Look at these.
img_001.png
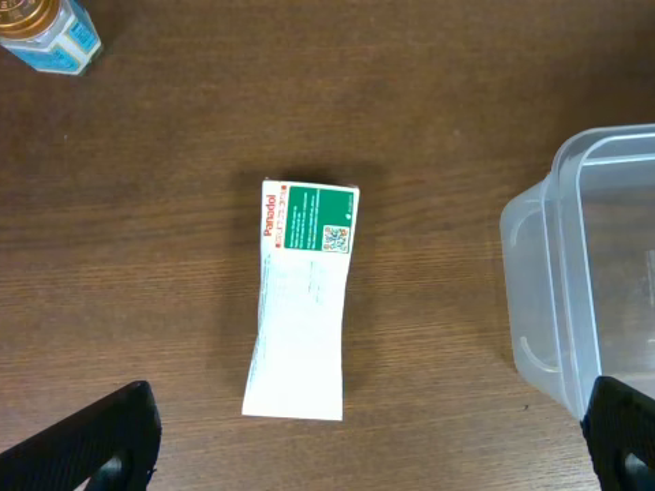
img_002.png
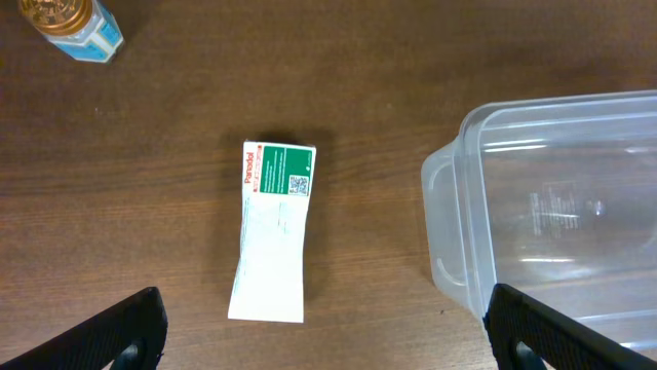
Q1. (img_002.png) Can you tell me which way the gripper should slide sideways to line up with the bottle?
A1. Left

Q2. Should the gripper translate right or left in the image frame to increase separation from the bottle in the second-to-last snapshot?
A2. Right

